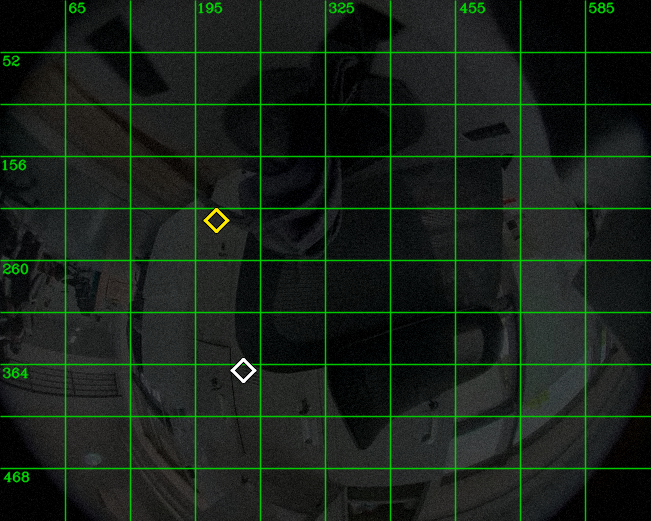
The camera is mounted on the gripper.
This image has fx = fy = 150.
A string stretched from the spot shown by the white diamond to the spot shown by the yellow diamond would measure 62.1 centimeters.
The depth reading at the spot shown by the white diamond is 38.5 centimeters.
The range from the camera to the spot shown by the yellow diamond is 62.6 centimeters.
